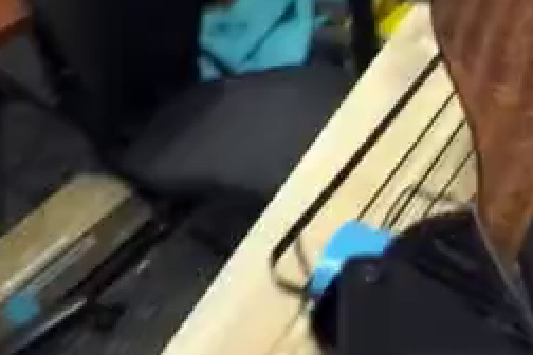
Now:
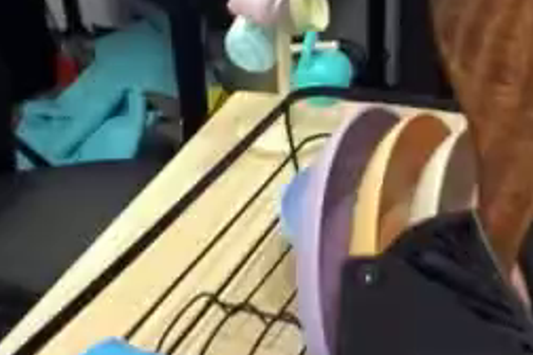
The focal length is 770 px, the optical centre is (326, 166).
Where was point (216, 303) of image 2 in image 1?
[418, 193]
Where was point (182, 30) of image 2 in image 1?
out of view
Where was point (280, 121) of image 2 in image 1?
hidden
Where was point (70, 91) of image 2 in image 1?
out of view
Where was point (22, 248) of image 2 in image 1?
[221, 147]
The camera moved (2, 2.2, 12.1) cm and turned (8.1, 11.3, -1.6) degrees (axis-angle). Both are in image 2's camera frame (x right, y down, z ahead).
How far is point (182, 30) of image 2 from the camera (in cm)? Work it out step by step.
In image 1: out of view, so can't triangulate
Depth ~ 149.2 cm
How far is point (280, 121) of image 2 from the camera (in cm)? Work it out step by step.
In image 1: hidden, so can't triangulate
Depth ~ 78.3 cm
